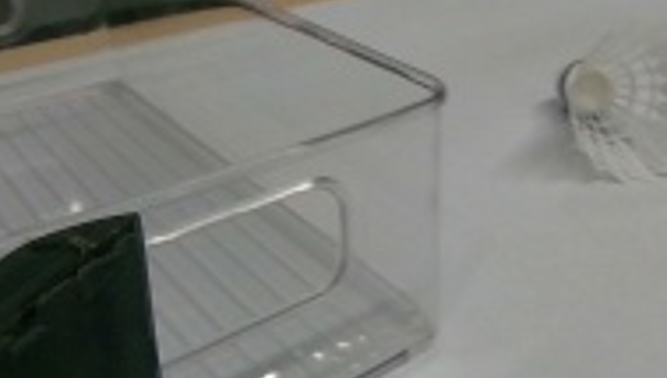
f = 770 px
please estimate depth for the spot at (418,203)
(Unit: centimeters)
19.2 cm.
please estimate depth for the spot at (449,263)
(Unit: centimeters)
25.3 cm.
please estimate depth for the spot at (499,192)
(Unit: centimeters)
29.1 cm.
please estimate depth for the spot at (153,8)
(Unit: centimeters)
33.2 cm.
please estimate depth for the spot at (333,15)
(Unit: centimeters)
47.3 cm.
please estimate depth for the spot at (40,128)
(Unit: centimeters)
36.0 cm.
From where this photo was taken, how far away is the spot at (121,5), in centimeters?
36.1 cm.
